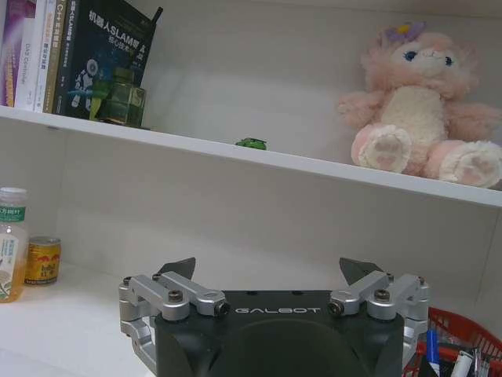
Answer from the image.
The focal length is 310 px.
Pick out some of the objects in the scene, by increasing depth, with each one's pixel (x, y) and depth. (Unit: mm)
1. blue marker: [432, 348]; 416 mm
2. pink plush toy: [412, 118]; 469 mm
3. small green toy: [249, 142]; 525 mm
4. book: [60, 12]; 540 mm
5. book: [41, 87]; 555 mm
6. book: [35, 49]; 555 mm
7. red plastic basket: [466, 330]; 566 mm
8. book: [23, 100]; 568 mm
9. book: [100, 37]; 588 mm
10. green glass bottle: [118, 101]; 591 mm
11. yellow drink can: [44, 253]; 622 mm

